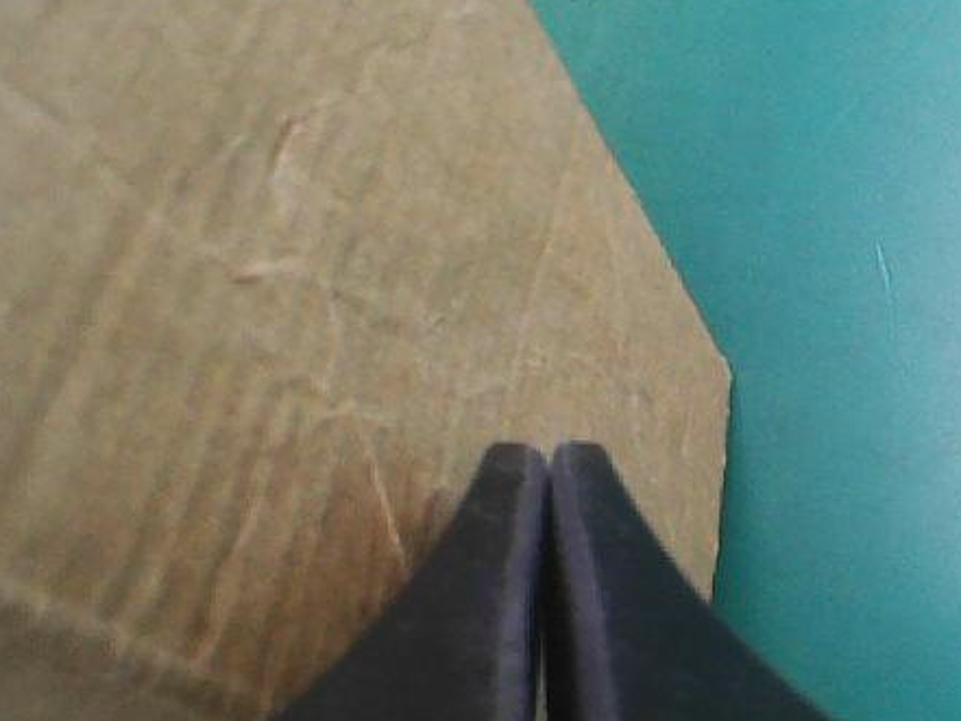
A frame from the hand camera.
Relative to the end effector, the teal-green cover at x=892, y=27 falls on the right.
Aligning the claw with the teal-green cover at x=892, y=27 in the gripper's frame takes 78 mm right and 32 mm up.
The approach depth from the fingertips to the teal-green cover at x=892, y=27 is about 139 mm.
